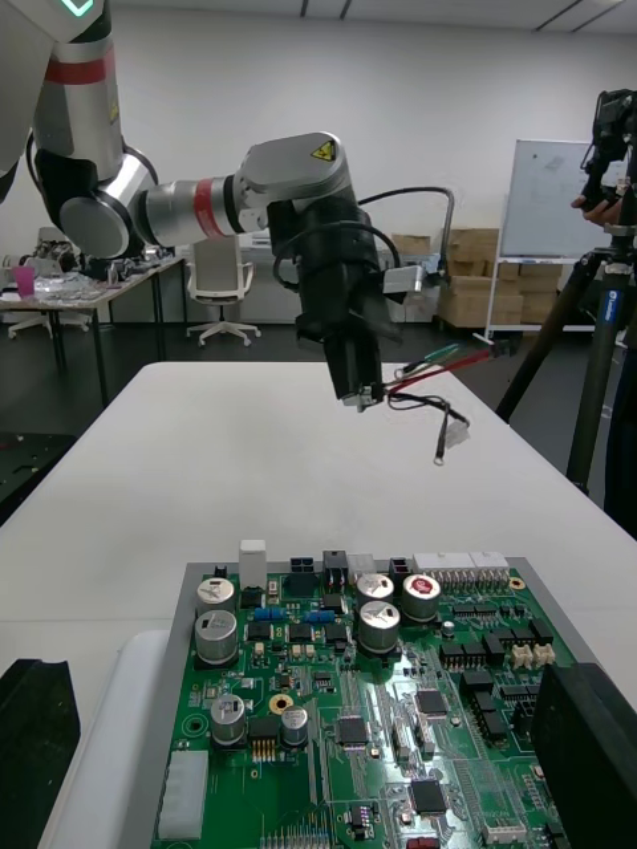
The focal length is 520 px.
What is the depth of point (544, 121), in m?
4.886
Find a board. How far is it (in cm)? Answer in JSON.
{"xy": [543, 183], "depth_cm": 427.1}
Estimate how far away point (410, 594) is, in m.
0.244
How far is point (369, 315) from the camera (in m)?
0.498
